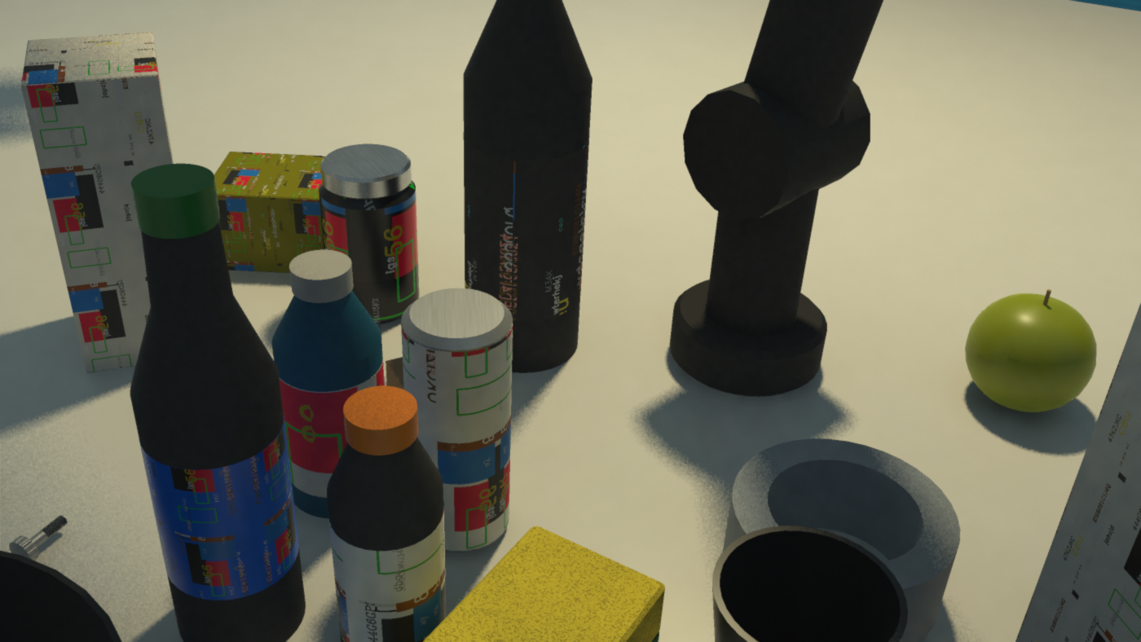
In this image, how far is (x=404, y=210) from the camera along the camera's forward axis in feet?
2.395

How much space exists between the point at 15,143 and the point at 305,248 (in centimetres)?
36.4

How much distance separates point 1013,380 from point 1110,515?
29.8 centimetres

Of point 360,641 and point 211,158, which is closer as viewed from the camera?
point 360,641

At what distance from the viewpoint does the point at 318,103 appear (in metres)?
1.099

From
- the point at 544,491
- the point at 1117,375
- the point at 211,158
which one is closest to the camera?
the point at 1117,375

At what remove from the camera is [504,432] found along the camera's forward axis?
1.828 feet

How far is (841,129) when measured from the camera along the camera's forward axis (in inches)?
25.55

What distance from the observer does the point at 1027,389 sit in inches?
26.74

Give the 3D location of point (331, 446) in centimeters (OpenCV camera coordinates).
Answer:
(-12.3, 6.5, 57.7)

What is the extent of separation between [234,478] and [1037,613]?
32.8cm

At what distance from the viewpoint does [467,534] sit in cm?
57.6

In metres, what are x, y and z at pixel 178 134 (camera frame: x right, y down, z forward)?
(-0.357, -0.170, 1.022)

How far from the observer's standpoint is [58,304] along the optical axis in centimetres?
77.2

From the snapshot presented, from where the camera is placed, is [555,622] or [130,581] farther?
[130,581]

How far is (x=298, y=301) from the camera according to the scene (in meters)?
0.552

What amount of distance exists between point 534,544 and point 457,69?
761 millimetres
